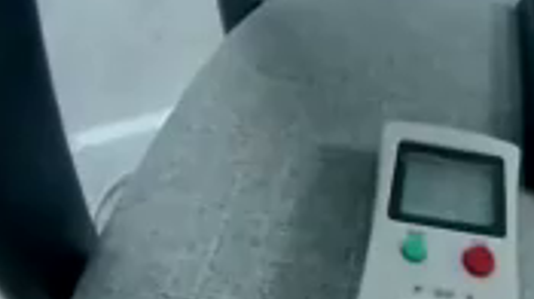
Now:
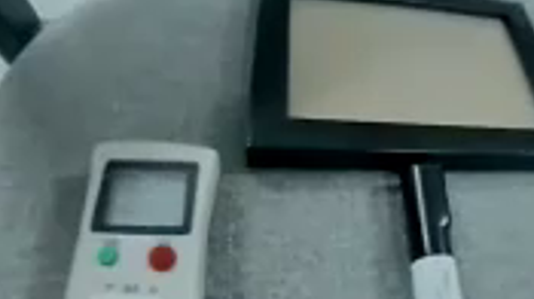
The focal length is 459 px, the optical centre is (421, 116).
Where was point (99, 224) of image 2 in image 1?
[396, 210]
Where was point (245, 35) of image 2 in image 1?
[509, 51]
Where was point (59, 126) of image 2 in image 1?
[325, 91]
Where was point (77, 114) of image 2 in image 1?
[345, 84]
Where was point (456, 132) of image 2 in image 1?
out of view
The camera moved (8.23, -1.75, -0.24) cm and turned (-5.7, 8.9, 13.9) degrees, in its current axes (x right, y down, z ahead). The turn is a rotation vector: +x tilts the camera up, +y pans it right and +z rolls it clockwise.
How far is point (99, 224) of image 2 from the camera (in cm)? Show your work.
Match in image 1: (396, 210)
Lens distortion: too large to triangulate
Estimated depth ≈ 12.3 cm
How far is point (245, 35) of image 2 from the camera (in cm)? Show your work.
Match in image 1: (509, 51)
Lens distortion: too large to triangulate
Estimated depth ≈ 21.3 cm
